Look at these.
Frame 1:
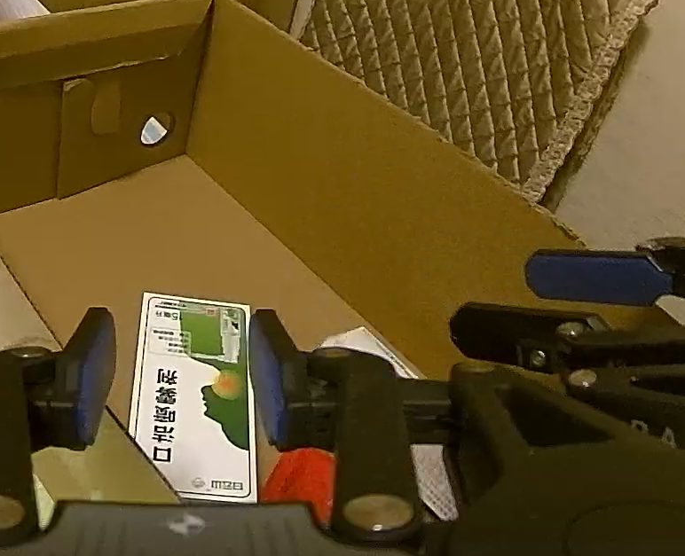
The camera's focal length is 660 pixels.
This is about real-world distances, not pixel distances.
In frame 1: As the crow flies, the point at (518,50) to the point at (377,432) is 68.7 cm.
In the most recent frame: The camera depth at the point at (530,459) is 7.6 cm.
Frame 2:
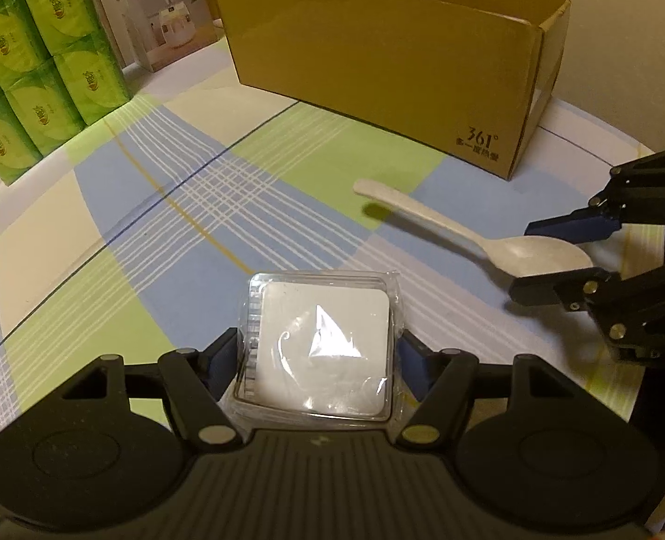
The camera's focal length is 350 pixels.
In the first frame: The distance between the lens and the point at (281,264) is 41.7 cm.
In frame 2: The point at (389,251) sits 22.7 cm from the camera.
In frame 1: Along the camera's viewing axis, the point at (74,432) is 9.7 cm out.
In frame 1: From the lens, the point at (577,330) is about 17.6 cm away.
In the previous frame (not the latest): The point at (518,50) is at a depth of 68.9 cm.
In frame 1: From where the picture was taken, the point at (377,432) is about 8.5 cm away.
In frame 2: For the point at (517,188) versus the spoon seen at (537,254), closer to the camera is the spoon seen at (537,254).
